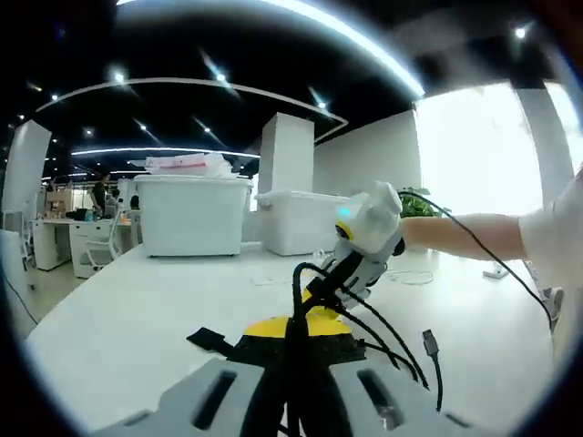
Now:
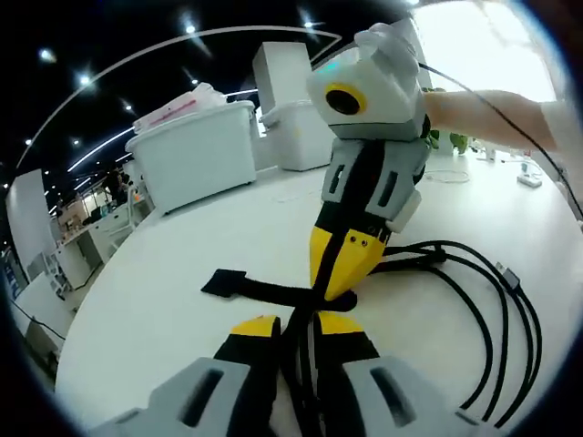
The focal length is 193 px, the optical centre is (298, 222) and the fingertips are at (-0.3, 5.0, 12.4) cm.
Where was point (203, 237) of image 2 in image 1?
[187, 295]
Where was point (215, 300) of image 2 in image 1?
[197, 350]
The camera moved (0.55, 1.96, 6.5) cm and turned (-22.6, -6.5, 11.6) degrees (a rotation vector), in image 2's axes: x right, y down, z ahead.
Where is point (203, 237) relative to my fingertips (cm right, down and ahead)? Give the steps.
Match in image 1: (187, 295)
Lens distortion: too large to triangulate
Estimated depth ≈ 29.4 cm
Right of the camera ≈ -15.9 cm
Down from the camera ≈ 2.5 cm
Offset = (right, down, depth) − fingertips = (-15.9, 2.5, 29.4) − (-0.3, 5.0, 12.4) = (-15.6, -2.5, 17.0) cm
Between the fingers? no
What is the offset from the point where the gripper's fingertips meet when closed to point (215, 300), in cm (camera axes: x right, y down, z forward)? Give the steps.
Match in image 1: (197, 350)
Lens distortion: too large to triangulate
Estimated depth ≈ 15.6 cm
Right of the camera ≈ -7.7 cm
Down from the camera ≈ 7.3 cm
Offset = (right, down, depth) − fingertips = (-7.7, 7.3, 15.6) − (-0.3, 5.0, 12.4) = (-7.4, 2.3, 3.2) cm
Between the fingers? no
